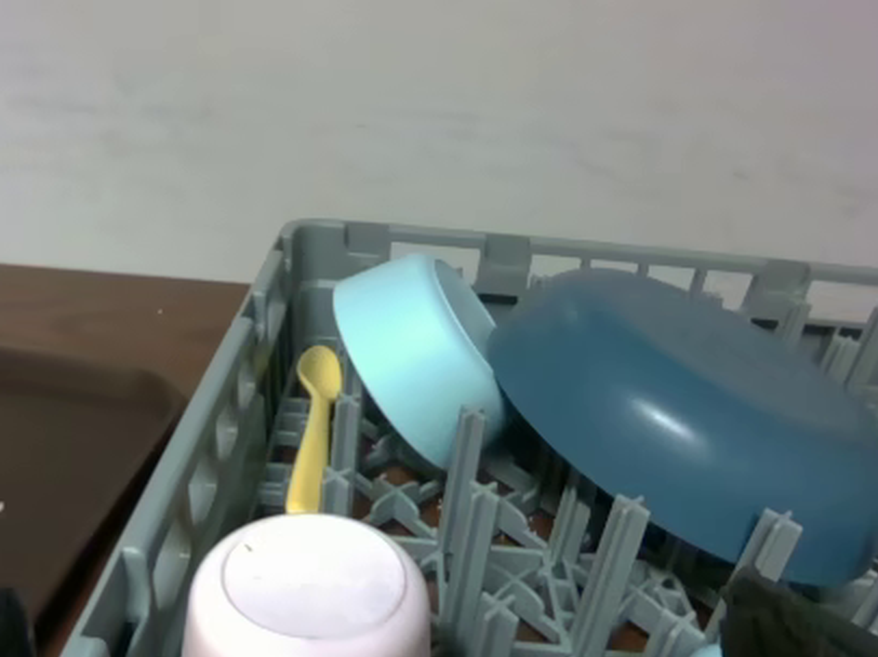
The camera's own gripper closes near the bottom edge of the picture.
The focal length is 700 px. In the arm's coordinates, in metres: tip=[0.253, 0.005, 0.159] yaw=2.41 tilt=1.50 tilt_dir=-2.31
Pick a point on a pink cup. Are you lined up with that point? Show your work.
Pink cup: at (306, 647)
Going straight down, the gripper lands: below the image
Offset right in the image ≈ -0.009 m
Offset up in the image ≈ 0.036 m
Image right, in the arm's axes = (cos(yaw), sin(yaw)) = (cos(2.41), sin(2.41)) = (-0.744, 0.668)
Image up, in the arm's axes = (-sin(yaw), cos(yaw)) = (-0.668, -0.744)
Move = offset right · image right + offset up · image up = -0.009 · (-0.744, 0.668) + 0.036 · (-0.668, -0.744) = (-0.017, -0.033) m
Goal = tip + move = (0.253, 0.005) + (-0.017, -0.033) = (0.236, -0.028) m
Length of the move = √((-0.017)² + (-0.033)²) = 0.037 m
Lined up (within 0.02 m)? 0.037 ≥ 0.02, so no
